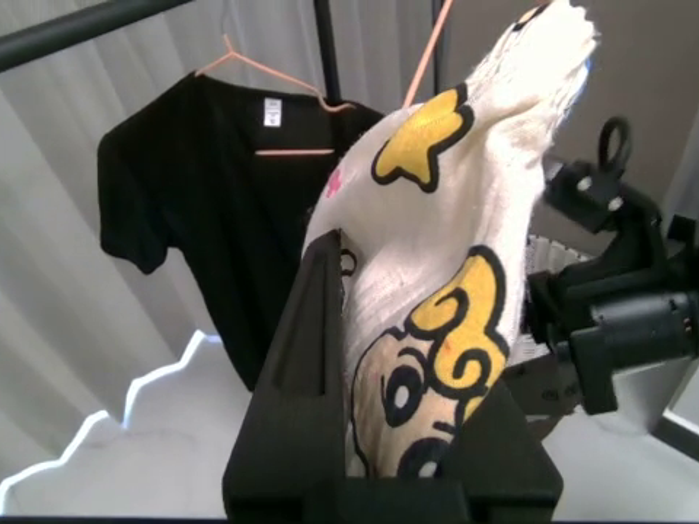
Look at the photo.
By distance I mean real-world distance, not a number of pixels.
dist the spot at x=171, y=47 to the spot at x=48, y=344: 79.5 cm
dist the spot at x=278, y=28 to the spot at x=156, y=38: 35.3 cm
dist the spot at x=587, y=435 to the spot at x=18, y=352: 141.4 cm
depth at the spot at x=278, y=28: 126.7 cm
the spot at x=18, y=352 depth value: 111.0 cm
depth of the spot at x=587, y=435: 119.7 cm
